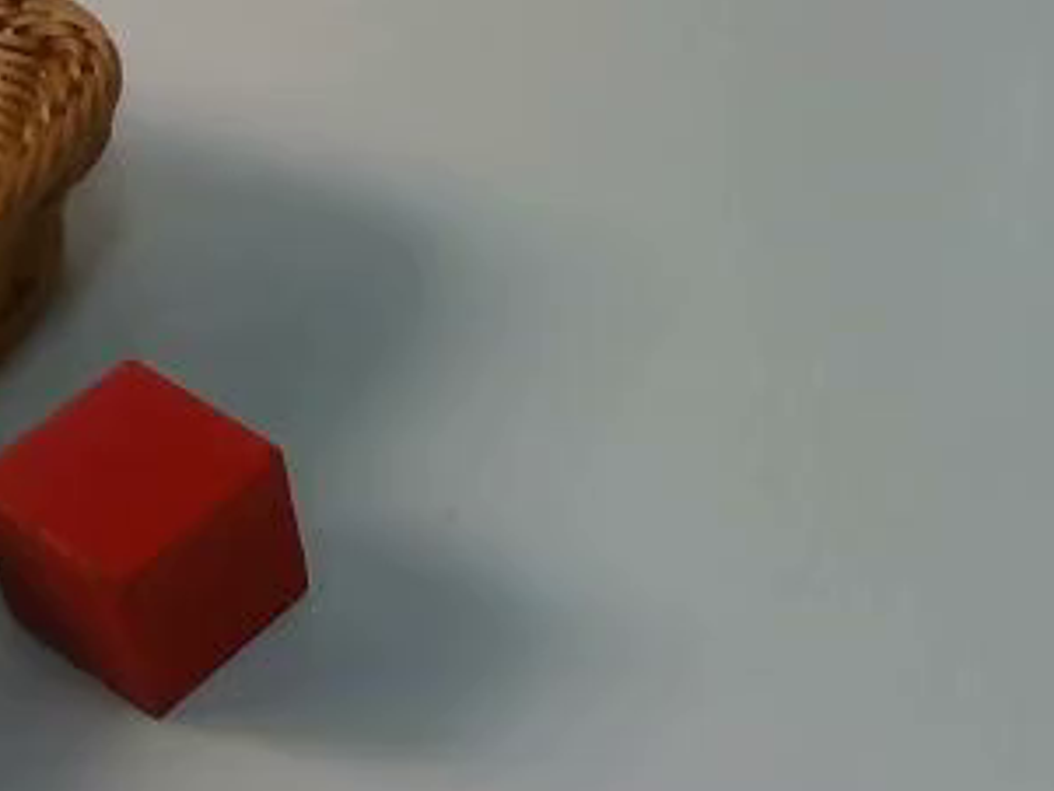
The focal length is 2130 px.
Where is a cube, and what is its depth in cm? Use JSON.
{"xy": [138, 519], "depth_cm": 45.6}
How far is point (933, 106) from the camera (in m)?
0.629
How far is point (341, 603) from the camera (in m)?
0.504
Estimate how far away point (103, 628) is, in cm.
46.3
